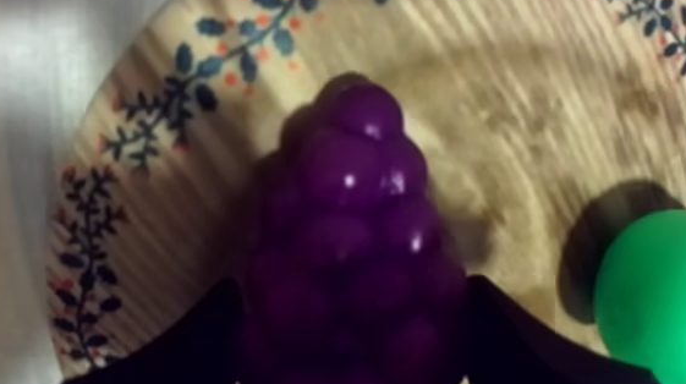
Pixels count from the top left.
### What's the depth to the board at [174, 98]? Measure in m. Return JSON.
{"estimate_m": 0.123}

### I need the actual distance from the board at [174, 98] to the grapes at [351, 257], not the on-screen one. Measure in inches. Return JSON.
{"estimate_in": 2.6}

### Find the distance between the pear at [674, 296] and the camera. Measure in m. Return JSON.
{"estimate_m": 0.123}

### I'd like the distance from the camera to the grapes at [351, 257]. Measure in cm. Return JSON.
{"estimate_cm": 10.7}

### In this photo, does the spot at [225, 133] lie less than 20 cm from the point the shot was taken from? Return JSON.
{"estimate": true}

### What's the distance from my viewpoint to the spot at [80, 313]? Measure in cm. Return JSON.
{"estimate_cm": 13.7}

